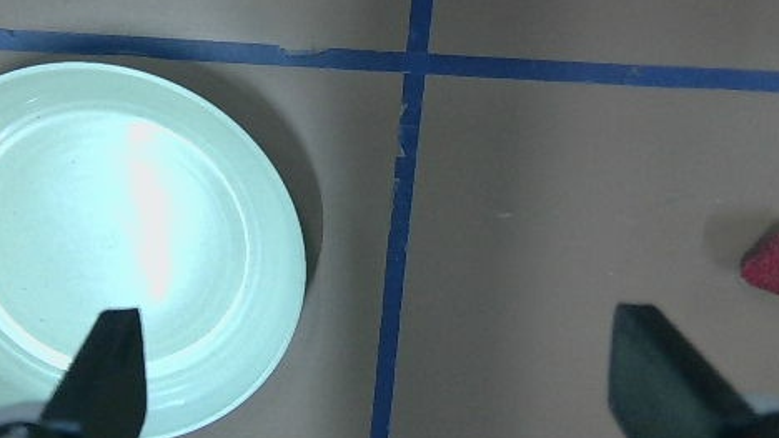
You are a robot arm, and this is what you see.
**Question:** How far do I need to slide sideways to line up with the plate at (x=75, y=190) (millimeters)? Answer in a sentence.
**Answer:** Compared with the fingertips, the plate at (x=75, y=190) sits off to the side by 134 millimetres to the left.

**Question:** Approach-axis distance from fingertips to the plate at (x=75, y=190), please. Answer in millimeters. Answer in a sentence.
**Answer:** Measured along the approach axis, the fingertips are short of the plate at (x=75, y=190) by 212 millimetres.

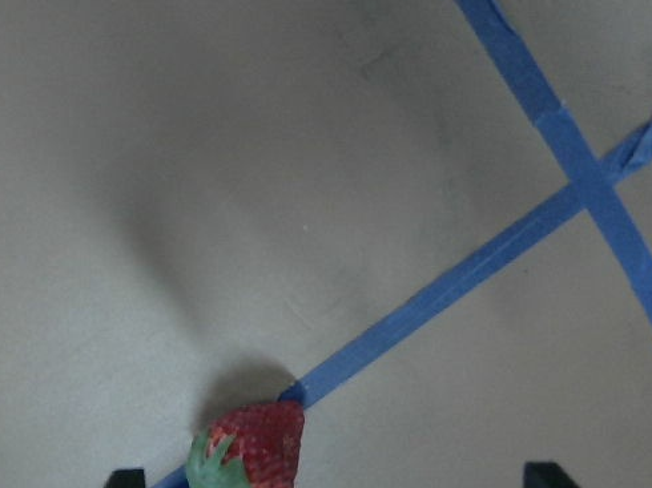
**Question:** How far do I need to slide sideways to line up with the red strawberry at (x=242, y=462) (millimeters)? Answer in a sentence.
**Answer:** Compared with the fingertips, the red strawberry at (x=242, y=462) sits off to the side by 23 millimetres to the left.

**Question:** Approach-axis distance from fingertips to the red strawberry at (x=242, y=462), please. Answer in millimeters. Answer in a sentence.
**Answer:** Measured along the approach axis, the fingertips are short of the red strawberry at (x=242, y=462) by 7 millimetres.

